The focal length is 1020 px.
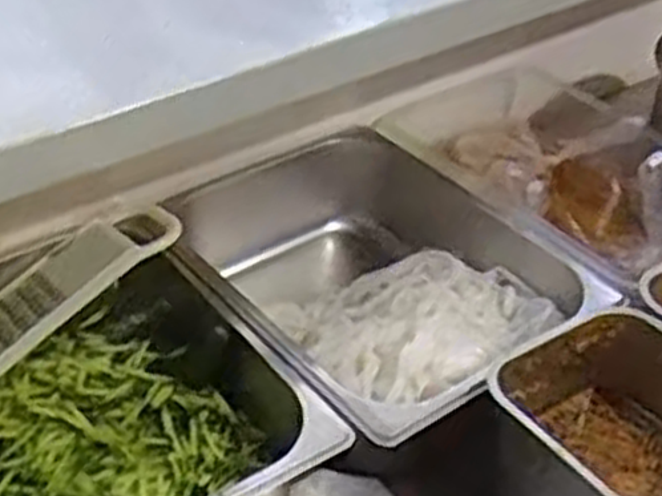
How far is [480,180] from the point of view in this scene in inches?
37.70

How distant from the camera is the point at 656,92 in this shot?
102.8 cm

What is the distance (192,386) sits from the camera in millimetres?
798

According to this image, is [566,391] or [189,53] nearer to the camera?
[566,391]

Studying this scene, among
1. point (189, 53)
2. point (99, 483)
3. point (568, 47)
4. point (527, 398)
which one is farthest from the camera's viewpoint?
point (568, 47)

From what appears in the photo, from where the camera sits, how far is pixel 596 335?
78.3cm

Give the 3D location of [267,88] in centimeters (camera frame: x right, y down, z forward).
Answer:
(-5.2, -13.1, 83.0)

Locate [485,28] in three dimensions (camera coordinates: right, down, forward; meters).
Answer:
(0.179, -0.254, 1.188)

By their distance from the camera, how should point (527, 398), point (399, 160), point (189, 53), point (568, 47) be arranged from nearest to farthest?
1. point (527, 398)
2. point (189, 53)
3. point (399, 160)
4. point (568, 47)

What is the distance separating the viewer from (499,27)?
3.805 feet

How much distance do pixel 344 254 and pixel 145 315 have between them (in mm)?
261

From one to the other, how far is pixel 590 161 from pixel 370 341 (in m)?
0.38

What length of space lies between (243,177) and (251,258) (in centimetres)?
8.4

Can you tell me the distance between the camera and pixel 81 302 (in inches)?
31.11

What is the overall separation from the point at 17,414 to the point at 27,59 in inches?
13.15

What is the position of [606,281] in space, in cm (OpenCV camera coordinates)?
(22.1, 2.6, 84.1)

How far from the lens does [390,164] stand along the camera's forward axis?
38.93 inches

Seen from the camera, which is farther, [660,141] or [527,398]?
[660,141]

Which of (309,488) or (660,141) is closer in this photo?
(309,488)

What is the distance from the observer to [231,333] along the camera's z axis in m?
0.77

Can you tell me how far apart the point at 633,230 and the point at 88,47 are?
535 millimetres

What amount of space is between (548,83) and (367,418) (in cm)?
62.2

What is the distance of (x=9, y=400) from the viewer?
2.452 feet
